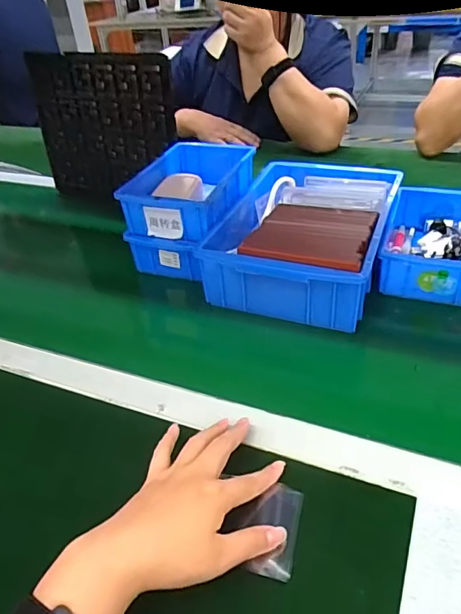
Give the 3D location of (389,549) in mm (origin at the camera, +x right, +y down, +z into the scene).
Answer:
(117, 179, 345)

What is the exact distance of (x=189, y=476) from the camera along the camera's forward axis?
351 mm

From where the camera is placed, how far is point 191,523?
0.320m

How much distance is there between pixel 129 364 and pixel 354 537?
0.898 meters

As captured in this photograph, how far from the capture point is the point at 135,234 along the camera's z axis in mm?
639

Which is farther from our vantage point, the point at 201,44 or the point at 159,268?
the point at 201,44

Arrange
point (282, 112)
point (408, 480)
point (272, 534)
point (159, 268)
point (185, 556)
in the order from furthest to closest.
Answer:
1. point (282, 112)
2. point (159, 268)
3. point (408, 480)
4. point (272, 534)
5. point (185, 556)

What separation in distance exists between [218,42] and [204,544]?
1068 mm

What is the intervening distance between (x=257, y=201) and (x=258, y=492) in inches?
17.26

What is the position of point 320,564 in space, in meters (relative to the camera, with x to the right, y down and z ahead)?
(0.065, 0.188, 0.340)

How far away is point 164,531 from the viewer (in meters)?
0.310

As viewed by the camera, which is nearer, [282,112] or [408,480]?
[408,480]

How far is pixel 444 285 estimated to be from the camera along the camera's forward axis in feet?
1.819

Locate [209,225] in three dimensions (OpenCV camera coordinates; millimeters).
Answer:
(-27, -104, 597)

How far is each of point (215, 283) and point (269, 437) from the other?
0.210 meters

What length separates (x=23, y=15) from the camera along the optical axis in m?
1.478

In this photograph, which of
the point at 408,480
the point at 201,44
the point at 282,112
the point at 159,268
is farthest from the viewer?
the point at 201,44

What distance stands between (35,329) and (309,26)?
2.842 ft

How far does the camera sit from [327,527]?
36.2cm

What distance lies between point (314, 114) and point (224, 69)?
28.0 centimetres

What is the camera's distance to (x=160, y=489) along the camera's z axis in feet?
1.135

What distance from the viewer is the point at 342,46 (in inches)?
39.78

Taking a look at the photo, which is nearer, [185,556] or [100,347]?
[185,556]
